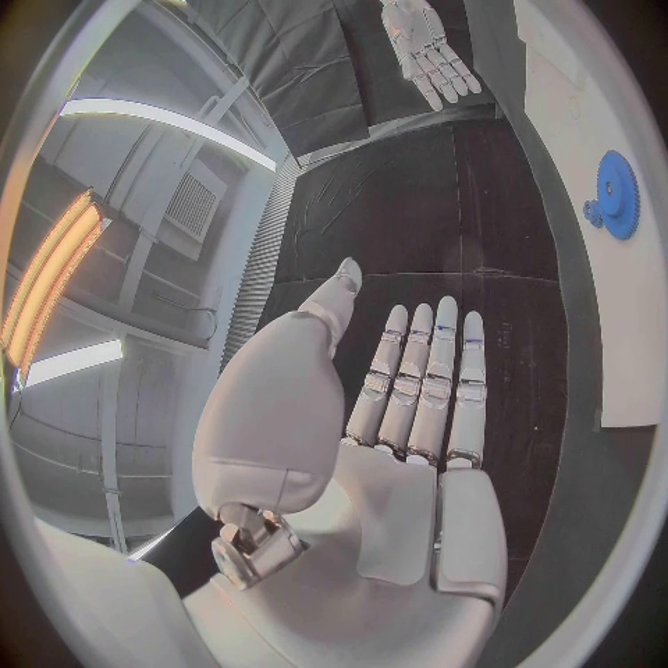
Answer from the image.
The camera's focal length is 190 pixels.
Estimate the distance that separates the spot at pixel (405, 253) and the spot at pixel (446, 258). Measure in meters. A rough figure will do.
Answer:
Estimated: 0.16 meters.
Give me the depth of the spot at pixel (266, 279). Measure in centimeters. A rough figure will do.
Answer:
About 119 centimeters from the camera.
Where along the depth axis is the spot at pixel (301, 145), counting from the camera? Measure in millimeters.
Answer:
It's about 1066 millimeters away.
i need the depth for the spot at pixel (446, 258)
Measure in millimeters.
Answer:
Estimated at 602 millimeters.
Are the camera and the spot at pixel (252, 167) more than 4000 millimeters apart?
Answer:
No
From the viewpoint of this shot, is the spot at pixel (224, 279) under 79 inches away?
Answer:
Yes
